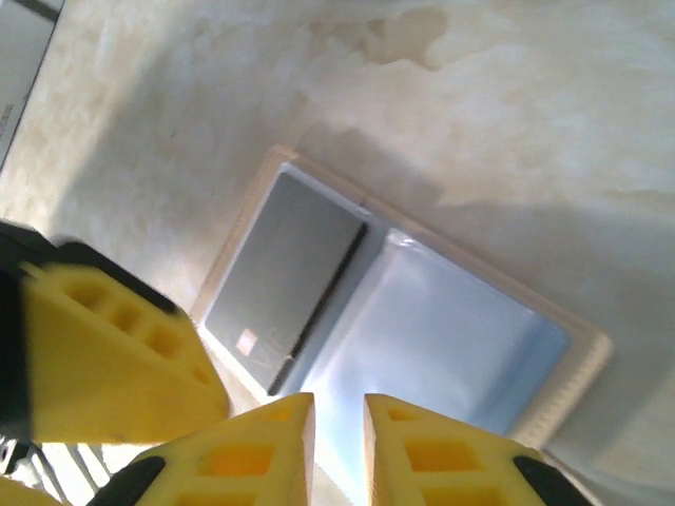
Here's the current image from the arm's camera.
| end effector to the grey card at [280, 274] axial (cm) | 10.4 |
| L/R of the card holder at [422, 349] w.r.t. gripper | right |
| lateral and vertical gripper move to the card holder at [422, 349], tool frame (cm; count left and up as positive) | [-3.0, -2.1] |
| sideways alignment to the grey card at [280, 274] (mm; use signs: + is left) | +27 |
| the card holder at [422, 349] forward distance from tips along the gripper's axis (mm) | 50 |
